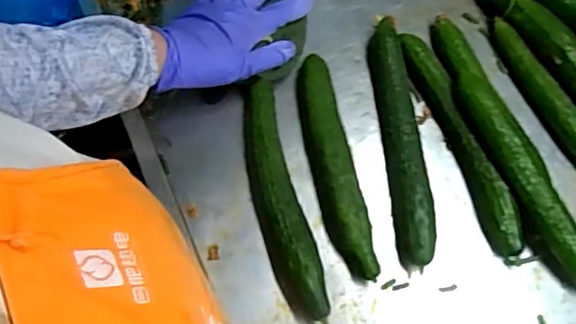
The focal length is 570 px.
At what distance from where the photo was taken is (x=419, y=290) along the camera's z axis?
0.562m

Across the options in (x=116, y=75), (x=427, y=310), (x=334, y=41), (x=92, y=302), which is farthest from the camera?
(x=334, y=41)

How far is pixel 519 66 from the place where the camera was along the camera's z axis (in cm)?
61.5

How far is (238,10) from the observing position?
584mm

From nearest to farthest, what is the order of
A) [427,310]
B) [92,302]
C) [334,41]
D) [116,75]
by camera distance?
[92,302], [116,75], [427,310], [334,41]

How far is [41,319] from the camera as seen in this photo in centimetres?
22.1

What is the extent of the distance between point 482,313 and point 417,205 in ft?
0.414

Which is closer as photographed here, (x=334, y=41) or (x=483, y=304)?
(x=483, y=304)

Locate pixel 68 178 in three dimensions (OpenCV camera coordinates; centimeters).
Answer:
(-10.3, 0.8, 26.6)

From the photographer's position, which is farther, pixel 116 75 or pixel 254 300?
pixel 254 300

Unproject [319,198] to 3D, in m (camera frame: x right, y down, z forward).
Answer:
(0.031, 0.036, 0.564)

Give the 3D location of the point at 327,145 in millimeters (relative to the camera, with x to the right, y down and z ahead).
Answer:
(39, -17, 563)

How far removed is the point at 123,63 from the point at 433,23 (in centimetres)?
35.6

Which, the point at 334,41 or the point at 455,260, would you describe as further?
the point at 334,41

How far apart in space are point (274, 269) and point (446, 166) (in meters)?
0.214

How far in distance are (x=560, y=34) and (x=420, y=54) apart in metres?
0.141

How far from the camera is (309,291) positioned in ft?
1.714

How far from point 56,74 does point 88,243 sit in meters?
0.259

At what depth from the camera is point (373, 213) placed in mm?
583

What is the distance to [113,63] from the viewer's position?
49.4cm

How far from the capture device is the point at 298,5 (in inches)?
24.13

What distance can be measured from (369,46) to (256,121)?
15.4 centimetres

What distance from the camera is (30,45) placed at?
1.498ft
